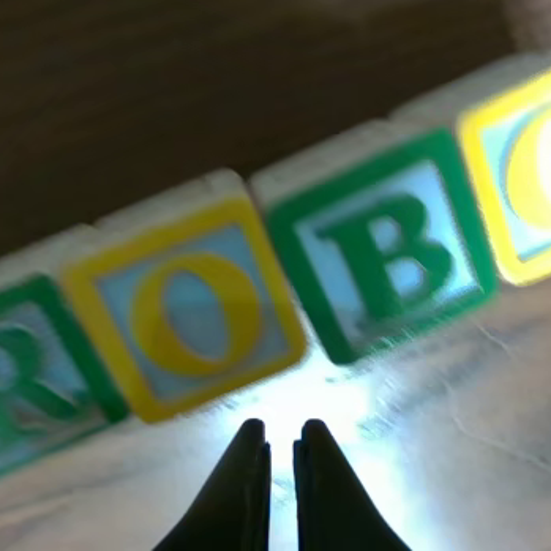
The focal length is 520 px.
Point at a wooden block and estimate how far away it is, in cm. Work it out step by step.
Location: (177, 288)
Opposite edges: (92, 336), (275, 259)
Apparent size = sqrt((275 - 92)^2 + (336 - 259)^2) = 199 px
Real size ≈ 2.9 cm
Depth = focal length * real size / apparent size = 520 * 2.9 / 199 = 7.6 cm
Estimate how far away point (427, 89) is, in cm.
10.1
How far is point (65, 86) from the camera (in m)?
0.09
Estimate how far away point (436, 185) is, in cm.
7.6
